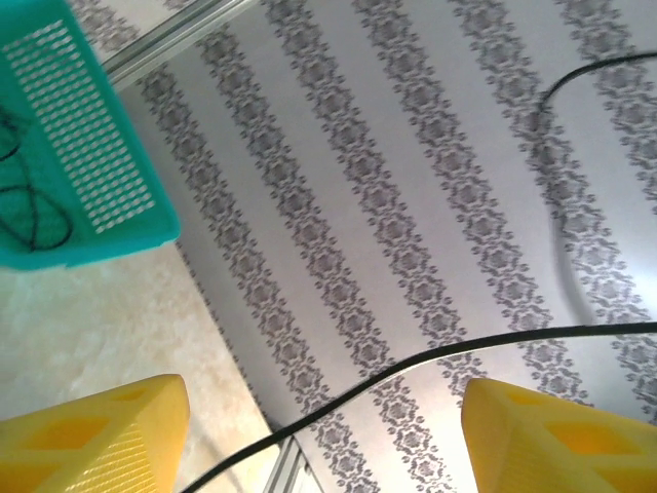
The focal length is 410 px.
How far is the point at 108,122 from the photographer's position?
0.491m

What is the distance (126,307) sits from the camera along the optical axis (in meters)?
0.508

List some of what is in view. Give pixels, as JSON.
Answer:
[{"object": "black cable", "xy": [411, 363]}]

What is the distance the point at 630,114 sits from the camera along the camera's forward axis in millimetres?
608

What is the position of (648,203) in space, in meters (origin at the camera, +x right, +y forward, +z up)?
(0.507, 0.619, 0.071)

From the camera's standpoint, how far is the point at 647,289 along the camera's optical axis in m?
0.635

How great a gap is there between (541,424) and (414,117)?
0.655 m

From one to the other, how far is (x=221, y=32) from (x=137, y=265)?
43.1 cm

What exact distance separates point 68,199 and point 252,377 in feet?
1.462

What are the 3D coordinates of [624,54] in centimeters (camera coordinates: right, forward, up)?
(45.5, 60.0, 29.3)

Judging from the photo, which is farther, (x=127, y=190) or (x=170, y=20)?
(x=170, y=20)

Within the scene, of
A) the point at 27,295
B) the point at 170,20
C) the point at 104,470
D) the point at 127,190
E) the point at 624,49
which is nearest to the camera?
the point at 104,470

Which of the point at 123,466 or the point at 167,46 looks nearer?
the point at 123,466

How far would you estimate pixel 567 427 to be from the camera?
0.232ft

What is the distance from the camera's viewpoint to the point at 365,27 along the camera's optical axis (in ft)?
2.162

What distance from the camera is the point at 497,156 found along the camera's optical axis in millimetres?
650

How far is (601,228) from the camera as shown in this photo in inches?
25.02

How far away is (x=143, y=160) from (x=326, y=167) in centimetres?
30.8
